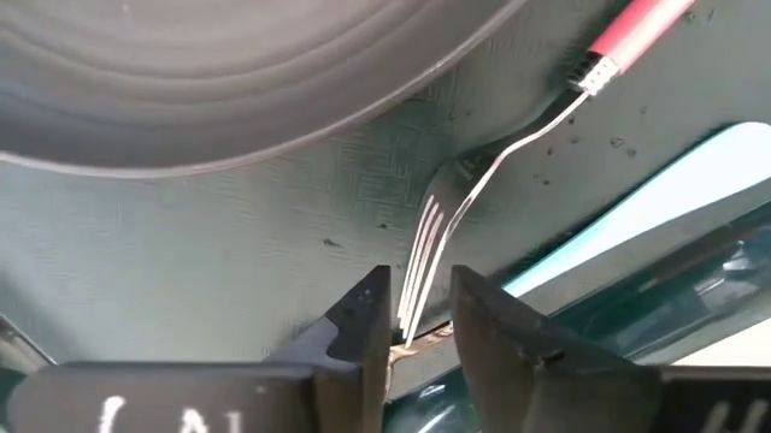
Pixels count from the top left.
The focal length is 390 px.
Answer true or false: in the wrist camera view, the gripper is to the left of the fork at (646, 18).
true
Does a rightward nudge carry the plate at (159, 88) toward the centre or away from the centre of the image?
toward the centre
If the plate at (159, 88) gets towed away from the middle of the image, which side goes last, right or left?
right
